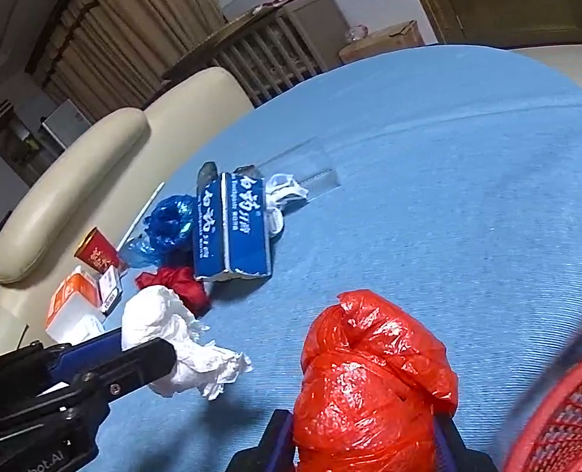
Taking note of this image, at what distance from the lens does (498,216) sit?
0.701 ft

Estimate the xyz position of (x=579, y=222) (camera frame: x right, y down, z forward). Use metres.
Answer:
(0.174, -0.019, 0.173)

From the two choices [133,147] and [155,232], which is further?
[133,147]

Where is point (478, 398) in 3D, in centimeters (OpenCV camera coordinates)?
(8.7, 7.4, 14.1)

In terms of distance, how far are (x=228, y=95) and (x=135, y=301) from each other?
102.0 centimetres

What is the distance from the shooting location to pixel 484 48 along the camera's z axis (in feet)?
1.564

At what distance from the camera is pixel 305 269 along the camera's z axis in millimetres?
288

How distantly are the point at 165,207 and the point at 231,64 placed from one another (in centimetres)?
219.2

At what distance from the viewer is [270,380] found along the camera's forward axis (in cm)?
22.7

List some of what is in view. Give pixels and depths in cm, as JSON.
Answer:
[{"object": "bunched red plastic bag", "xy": [368, 402], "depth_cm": 9.5}]

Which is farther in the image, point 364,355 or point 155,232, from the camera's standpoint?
point 155,232

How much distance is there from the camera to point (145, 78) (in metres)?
3.282

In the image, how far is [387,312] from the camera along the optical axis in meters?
0.119

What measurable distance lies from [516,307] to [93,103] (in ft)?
15.345

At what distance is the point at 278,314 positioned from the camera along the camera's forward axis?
26.9 centimetres

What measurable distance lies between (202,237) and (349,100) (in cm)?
34.6

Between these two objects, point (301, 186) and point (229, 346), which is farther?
point (301, 186)

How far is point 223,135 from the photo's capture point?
0.853 m
